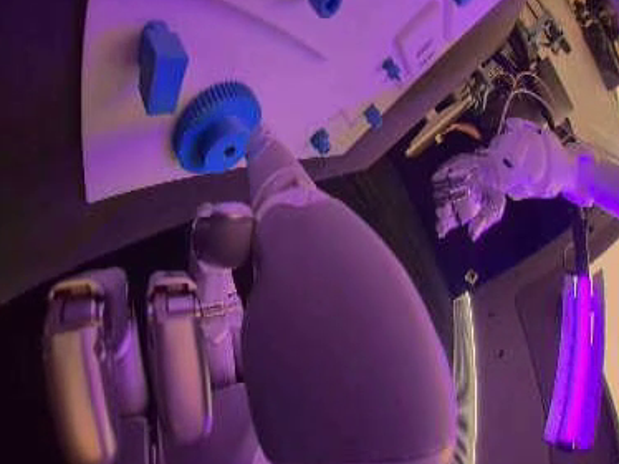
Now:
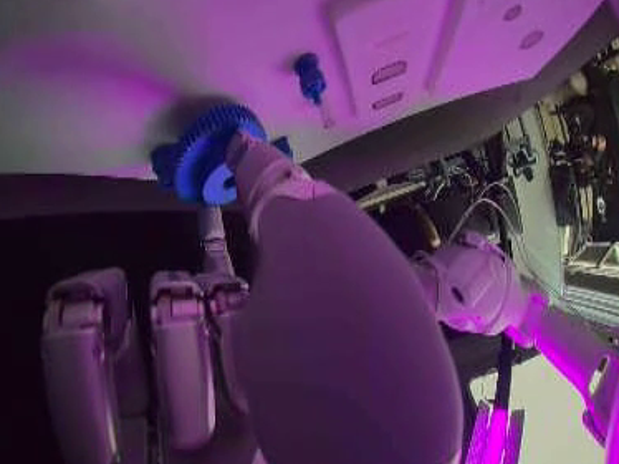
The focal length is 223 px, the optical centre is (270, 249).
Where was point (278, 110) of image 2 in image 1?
[373, 90]
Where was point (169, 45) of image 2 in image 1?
[341, 76]
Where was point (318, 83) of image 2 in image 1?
[396, 70]
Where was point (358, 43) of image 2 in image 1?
[410, 46]
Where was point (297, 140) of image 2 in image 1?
[379, 103]
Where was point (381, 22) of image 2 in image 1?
[418, 33]
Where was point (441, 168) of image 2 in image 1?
[481, 76]
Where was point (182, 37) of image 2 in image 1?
[347, 71]
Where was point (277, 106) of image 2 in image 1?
[373, 88]
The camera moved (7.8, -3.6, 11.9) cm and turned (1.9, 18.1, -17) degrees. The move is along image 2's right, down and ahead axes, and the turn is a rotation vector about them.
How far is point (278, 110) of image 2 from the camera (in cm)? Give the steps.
In image 1: (373, 90)
Lens distortion: too large to triangulate
Estimated depth: about 14.1 cm
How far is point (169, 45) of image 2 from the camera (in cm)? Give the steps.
In image 1: (341, 76)
Lens distortion: too large to triangulate
Estimated depth: about 6.8 cm
